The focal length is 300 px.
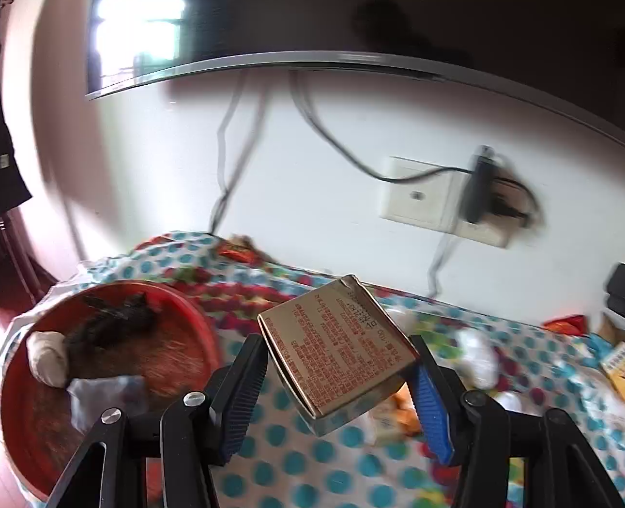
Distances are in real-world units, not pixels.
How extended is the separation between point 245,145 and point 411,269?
1.016 ft

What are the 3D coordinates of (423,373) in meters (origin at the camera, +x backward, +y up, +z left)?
(-0.090, -0.040, -0.037)

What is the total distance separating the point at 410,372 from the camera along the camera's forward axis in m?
0.098

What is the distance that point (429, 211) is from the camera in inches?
14.29

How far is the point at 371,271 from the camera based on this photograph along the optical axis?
449 mm

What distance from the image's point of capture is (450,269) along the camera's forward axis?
39.7 centimetres

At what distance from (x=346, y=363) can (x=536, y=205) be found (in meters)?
0.362

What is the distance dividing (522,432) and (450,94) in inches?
13.71

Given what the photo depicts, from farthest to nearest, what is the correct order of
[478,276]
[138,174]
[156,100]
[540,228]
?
[138,174] > [156,100] > [478,276] > [540,228]

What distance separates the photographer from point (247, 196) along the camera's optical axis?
468mm

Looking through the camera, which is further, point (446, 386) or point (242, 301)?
point (242, 301)

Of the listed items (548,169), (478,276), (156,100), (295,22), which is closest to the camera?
(295,22)

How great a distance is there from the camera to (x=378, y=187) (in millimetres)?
381

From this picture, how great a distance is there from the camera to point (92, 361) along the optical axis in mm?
295

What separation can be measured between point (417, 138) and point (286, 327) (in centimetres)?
31.3

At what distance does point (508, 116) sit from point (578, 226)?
0.183 m

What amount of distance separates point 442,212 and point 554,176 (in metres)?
0.165

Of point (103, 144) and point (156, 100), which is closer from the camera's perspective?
point (156, 100)

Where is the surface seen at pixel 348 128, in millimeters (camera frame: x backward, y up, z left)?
(-358, 161, -44)

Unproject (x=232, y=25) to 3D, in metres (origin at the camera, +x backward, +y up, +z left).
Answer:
(-0.240, 0.242, 0.089)

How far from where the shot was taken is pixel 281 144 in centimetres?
40.3

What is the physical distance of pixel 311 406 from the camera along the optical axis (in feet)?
0.282

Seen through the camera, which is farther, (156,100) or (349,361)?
(156,100)
